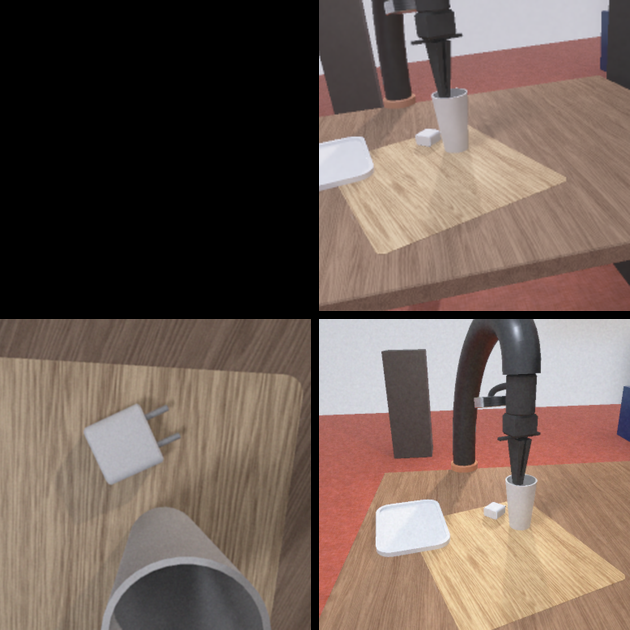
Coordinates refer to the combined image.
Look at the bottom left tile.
* **excess range of the surface at [267, 525] relative to the plug at [126, 443]:** 4 cm
* **the cup at [180, 584] depth:** 25 cm
* **which farther the surface at [27, 591] or the surface at [120, 463]:** the surface at [27, 591]
* **the surface at [67, 328] range from camera:** 24 cm
* **line length the plug at [126, 443] to the cup at [180, 584]:** 10 cm
* **dist the surface at [27, 591] to the surface at [267, 525]:** 18 cm
